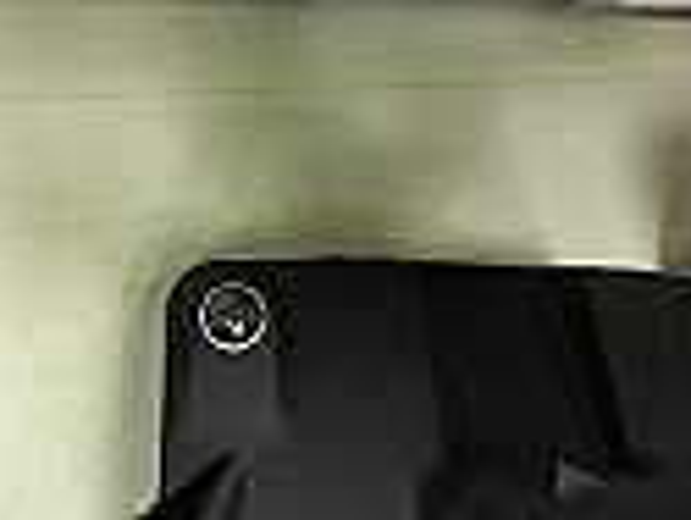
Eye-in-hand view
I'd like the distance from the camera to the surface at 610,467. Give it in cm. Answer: 50.4 cm
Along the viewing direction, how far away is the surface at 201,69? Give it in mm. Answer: 801 mm
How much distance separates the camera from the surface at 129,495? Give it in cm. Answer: 63.4 cm
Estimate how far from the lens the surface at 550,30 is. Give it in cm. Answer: 103.9 cm
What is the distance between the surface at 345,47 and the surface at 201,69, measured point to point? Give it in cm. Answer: 25.7 cm
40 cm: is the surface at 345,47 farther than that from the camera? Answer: yes
